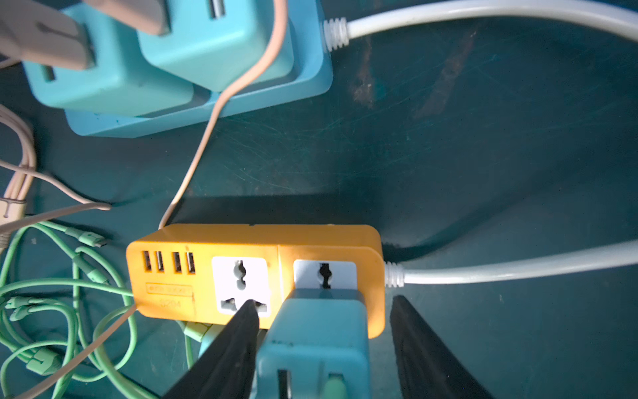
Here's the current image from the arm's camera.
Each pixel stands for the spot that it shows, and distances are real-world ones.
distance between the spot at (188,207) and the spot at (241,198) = 0.043 m
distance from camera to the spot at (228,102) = 0.122 m
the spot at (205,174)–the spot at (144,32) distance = 0.099 m
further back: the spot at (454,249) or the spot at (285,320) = the spot at (454,249)
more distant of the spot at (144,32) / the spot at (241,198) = the spot at (241,198)
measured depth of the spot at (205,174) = 0.159 m
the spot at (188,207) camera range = 0.165 m
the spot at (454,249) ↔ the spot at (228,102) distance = 0.155 m
